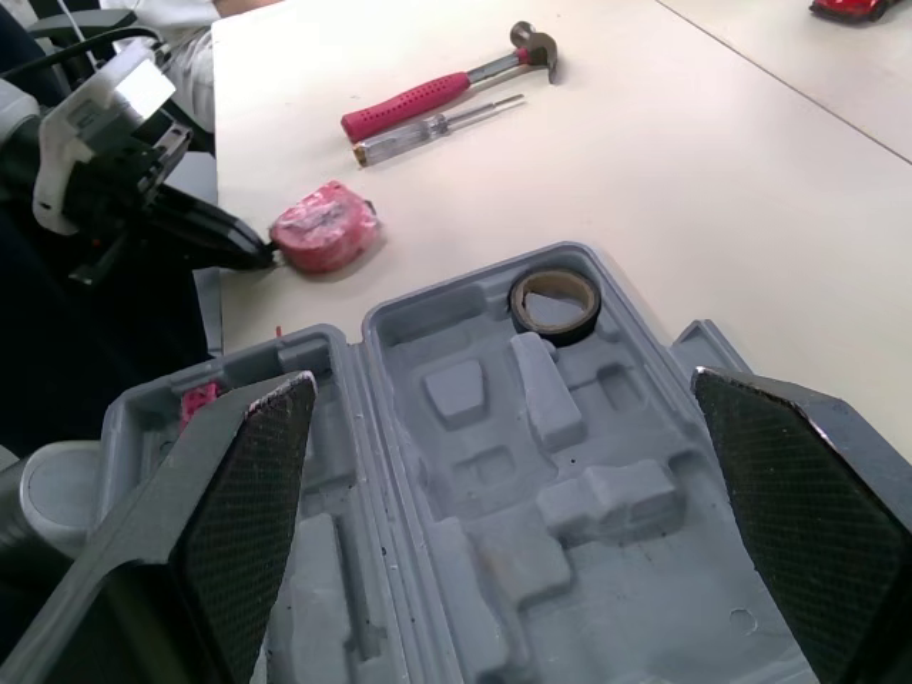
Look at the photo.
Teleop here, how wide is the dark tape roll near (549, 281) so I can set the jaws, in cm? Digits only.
4.2
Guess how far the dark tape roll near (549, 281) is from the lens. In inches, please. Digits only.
10.8
